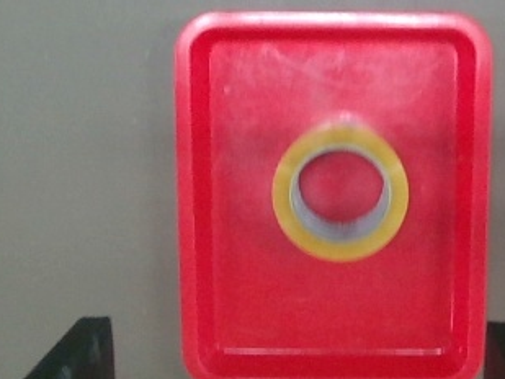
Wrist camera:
At the same distance, could all of the red tray seen at (290, 309) be captured in a frame sized to just contain the tape seen at (337, 242)?
=> no
Held up at the same distance, which would hide a larger area of the wall behind it, the tape seen at (337, 242) or the red tray seen at (290, 309)?
=> the red tray
Hit the tape seen at (337, 242) from its right side, as seen in the image: would it move toward the picture's middle?
=> yes
If the camera panned right, would the tape seen at (337, 242)'s distance from the centre of the view grow?
=> no
